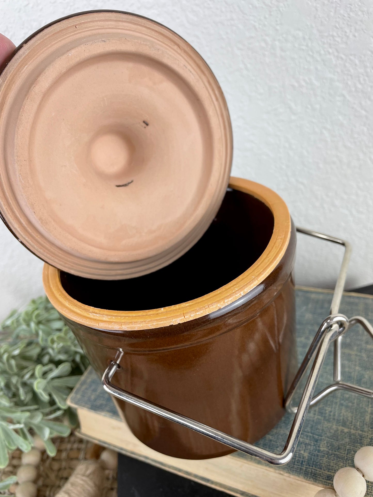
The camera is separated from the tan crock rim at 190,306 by 10.5in.
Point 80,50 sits 11.6in from the camera.
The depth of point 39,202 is 12.0in.
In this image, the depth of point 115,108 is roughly 12.7in.
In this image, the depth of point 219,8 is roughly 14.6in.
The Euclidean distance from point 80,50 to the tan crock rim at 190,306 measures 6.2in.
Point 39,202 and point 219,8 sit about 7.6in from each other.
